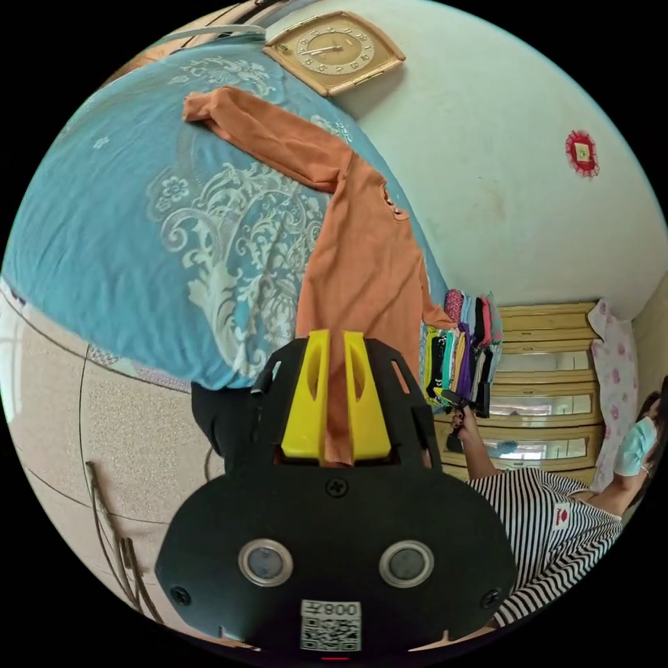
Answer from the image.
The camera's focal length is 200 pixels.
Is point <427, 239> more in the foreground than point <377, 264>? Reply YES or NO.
NO
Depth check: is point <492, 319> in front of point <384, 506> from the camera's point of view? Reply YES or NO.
NO
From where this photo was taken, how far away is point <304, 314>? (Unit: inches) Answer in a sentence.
The distance from the camera to point <304, 314> is 12.4 in.
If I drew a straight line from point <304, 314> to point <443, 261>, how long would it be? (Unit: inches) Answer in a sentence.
A straight line from point <304, 314> to point <443, 261> would be 55.1 in long.
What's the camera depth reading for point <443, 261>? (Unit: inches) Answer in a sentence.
The depth at point <443, 261> is 50.3 in.
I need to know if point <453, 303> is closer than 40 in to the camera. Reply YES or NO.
NO
